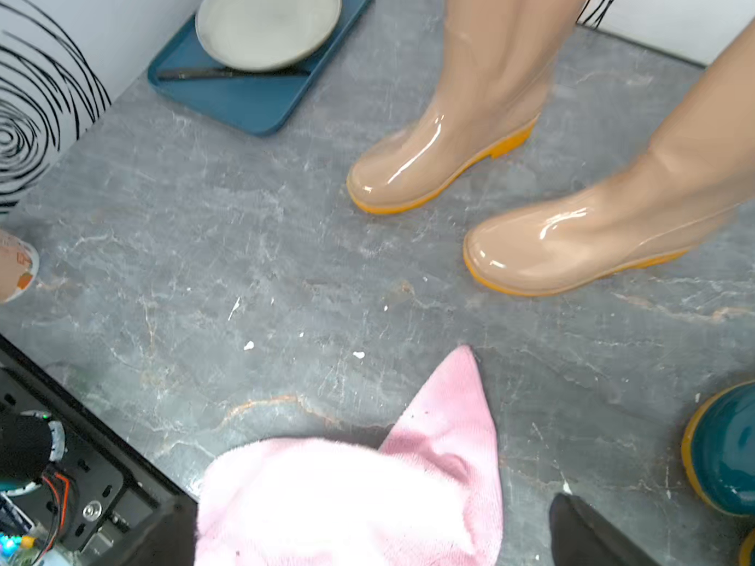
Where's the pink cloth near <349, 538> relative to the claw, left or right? Left, judging by the image.
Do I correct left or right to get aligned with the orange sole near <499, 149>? That's right.
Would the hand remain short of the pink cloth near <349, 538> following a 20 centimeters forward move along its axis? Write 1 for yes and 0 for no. 0
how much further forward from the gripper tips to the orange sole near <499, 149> Around 40.2 centimeters to go.
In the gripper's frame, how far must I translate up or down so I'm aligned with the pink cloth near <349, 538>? You'd move 21.6 centimeters down.
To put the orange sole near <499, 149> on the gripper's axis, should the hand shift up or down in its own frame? You'd move up.
